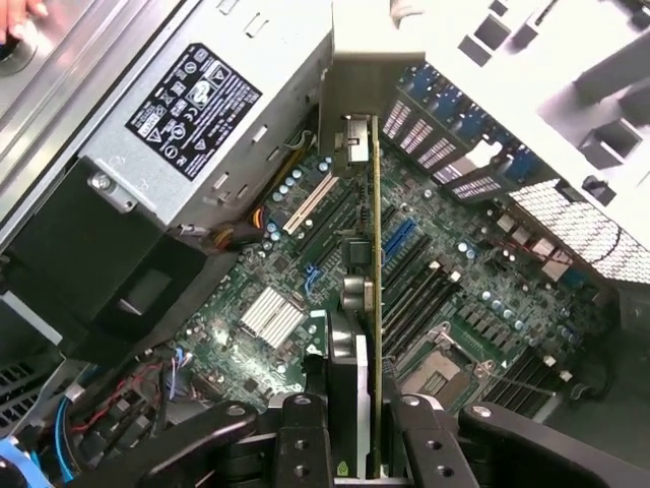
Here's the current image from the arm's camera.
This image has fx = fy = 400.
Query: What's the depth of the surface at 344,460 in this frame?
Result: 4.6 inches, roughly.
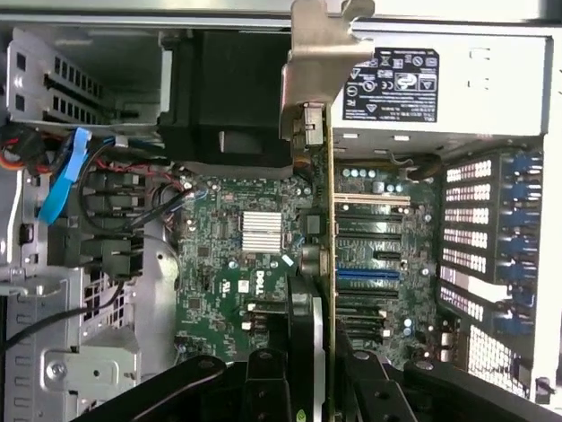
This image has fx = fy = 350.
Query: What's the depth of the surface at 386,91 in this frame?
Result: 9.5 inches, roughly.
